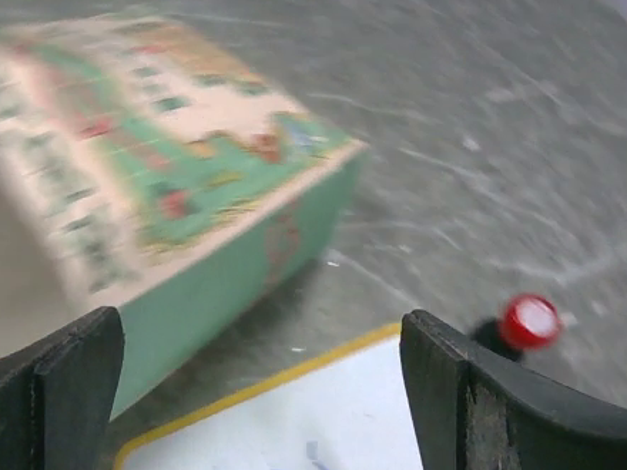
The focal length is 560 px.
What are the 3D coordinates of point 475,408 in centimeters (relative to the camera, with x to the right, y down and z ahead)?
(2.8, 3.0, 9.6)

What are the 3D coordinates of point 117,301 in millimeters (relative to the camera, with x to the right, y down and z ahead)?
(-69, 23, 193)

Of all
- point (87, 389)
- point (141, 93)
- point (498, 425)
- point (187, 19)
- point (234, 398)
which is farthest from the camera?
point (187, 19)

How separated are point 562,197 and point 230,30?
353 millimetres

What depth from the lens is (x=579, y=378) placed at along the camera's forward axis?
433 mm

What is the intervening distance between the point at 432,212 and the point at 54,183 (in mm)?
356

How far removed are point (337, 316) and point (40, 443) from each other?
342 millimetres

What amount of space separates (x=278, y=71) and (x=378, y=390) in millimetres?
355

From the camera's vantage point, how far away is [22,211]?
7.19 inches

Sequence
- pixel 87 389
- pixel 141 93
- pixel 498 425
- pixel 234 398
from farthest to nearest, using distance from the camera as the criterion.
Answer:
pixel 234 398
pixel 141 93
pixel 87 389
pixel 498 425

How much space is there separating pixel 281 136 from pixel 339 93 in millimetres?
234

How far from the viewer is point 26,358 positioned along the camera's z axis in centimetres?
9.8

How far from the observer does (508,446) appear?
0.273 ft

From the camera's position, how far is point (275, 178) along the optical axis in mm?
297

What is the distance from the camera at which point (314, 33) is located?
57.2 cm

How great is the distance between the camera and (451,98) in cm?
55.5

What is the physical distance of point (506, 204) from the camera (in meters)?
0.503

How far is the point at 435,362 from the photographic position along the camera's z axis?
0.118 m

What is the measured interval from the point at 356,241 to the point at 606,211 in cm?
23.5

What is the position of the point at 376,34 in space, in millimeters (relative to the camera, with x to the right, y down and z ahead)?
(64, -205, 584)

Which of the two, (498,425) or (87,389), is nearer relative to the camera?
(498,425)

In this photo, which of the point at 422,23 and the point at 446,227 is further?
the point at 422,23

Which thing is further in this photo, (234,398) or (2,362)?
(234,398)
